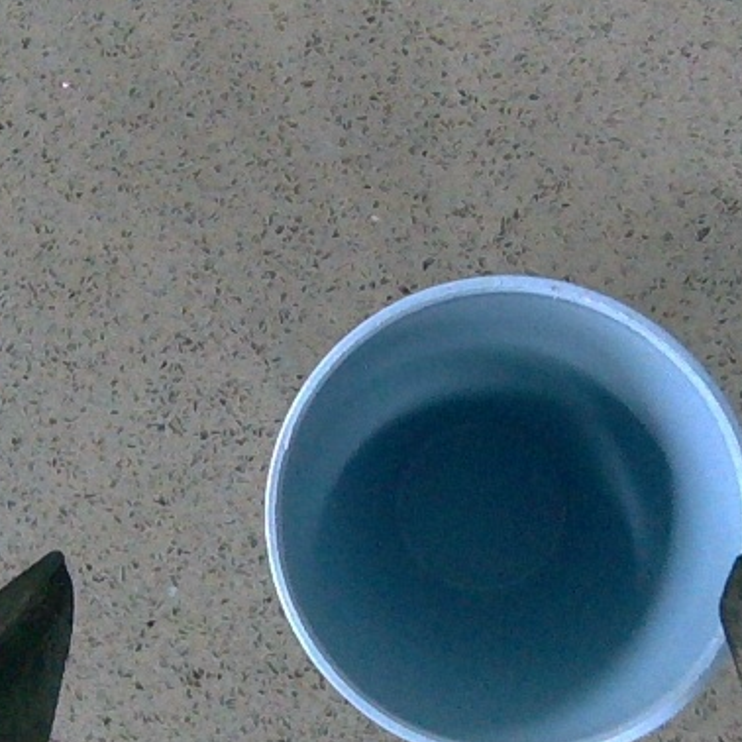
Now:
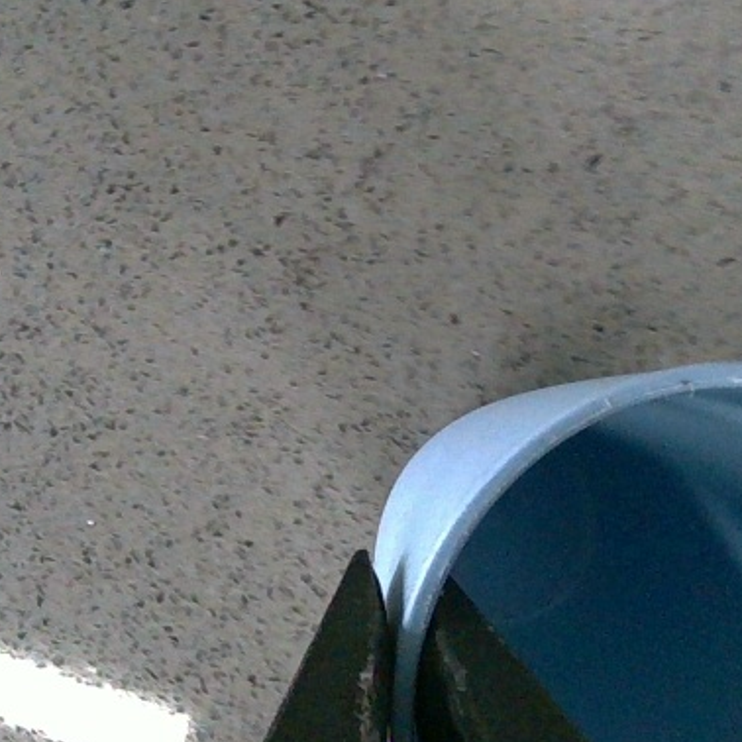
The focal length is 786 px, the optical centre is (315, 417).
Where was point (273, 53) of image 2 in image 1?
[430, 130]
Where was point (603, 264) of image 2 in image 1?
[711, 319]
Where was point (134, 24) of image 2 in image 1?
[312, 99]
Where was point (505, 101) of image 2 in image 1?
[628, 180]
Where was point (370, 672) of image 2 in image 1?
on the gripper
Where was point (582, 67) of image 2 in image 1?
[694, 158]
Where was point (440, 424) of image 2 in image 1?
hidden
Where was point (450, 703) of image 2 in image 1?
on the gripper
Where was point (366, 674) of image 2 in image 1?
on the gripper
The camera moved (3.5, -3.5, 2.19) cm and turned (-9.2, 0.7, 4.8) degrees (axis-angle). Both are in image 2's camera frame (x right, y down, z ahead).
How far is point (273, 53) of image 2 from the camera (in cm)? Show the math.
In image 1: (430, 130)
Lens distortion: small
Corrected for the turn = (430, 130) rotated by (9.2, -0.7, -4.8) degrees = (397, -32)
Parallax in x = 397 - 273 = 124 px
Pixels from centre = 397 - 315 = 82 px
Depth = (focal length * move right - pixels from centre * move ahead) / parallax = (786 * 3.5 - 82 * 2.19) / 124 = (2751 - 179.58) / 124 = 2571.42 / 124 = 20.7 cm
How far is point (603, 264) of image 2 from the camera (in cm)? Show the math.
In image 1: (711, 319)
Lens distortion: small
Corrected for the turn = (711, 319) rotated by (9.2, -0.7, -4.8) degrees = (698, 154)
Parallax in y = 154 - 264 = -110 px
Pixels from centre = 154 - 417 = -263 px
Depth = (focal length * move down - pixels from centre * move ahead) / parallax = (786 * (-3.5) - (-263) * 2.19) / (-110) = (-2751 - (-575.97)) / (-110) = -2175.03 / (-110) = 19.8 cm
